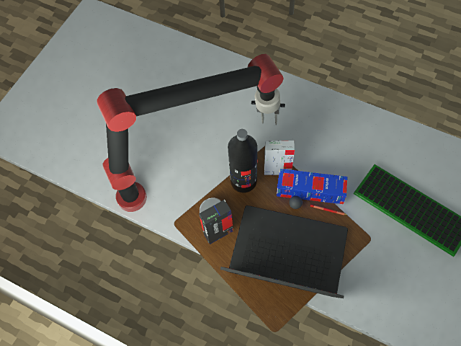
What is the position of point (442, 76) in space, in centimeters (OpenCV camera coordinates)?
(109.0, -49.8, 280.6)

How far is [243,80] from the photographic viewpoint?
1.485 meters

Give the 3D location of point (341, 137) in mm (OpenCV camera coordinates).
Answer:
(383, -123, 1879)

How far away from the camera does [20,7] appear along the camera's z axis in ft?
10.238

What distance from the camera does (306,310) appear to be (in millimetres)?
2306

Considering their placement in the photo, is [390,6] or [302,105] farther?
[390,6]

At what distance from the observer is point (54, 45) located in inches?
82.90

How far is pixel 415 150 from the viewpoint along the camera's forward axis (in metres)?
1.847

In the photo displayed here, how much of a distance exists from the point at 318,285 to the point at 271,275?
0.468 ft

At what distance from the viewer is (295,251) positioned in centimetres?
168.9

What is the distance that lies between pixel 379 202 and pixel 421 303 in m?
0.333

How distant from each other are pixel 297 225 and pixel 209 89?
21.60 inches

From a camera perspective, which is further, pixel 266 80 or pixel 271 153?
pixel 271 153

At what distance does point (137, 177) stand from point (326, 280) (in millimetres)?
706

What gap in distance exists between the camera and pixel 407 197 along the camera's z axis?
1754 mm

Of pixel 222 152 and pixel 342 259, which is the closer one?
pixel 342 259

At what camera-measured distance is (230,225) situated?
168.6cm

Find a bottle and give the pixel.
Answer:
(243, 161)
